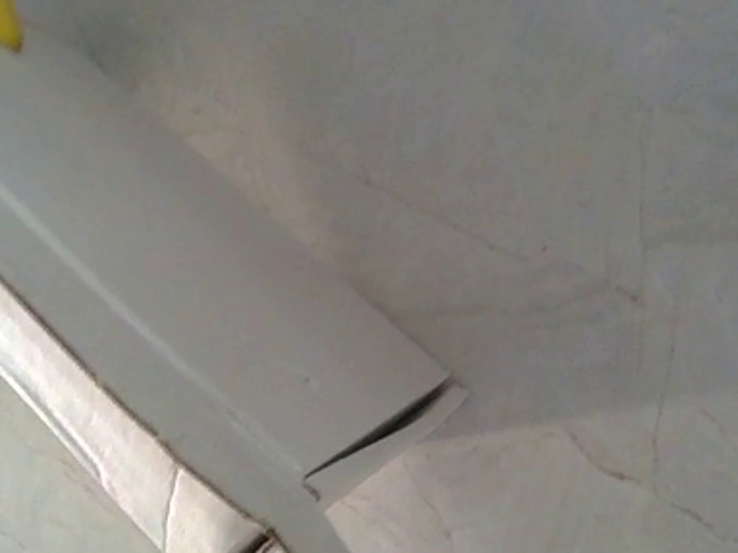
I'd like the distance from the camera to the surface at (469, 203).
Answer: 253 mm
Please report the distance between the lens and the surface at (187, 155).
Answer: 279 mm
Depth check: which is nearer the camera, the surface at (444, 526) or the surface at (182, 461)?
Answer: The surface at (182, 461)
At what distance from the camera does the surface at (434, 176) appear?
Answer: 257 mm
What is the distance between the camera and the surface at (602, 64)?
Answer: 244 mm
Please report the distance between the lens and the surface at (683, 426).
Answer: 223 mm
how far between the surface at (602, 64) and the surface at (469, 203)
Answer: 59 mm
